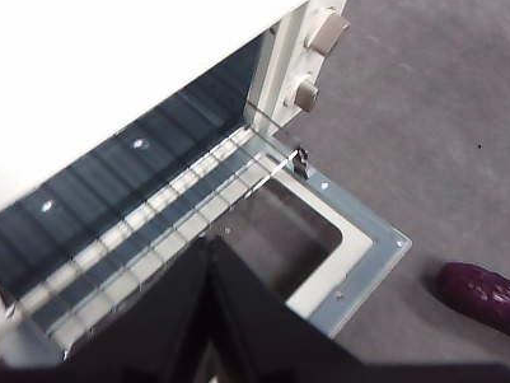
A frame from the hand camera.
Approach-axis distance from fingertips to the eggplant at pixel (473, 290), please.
0.295 meters from the fingertips.
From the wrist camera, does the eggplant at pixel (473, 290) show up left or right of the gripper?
Right!
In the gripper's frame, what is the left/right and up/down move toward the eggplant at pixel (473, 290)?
It's 0.215 meters to the right and 0.210 meters down.
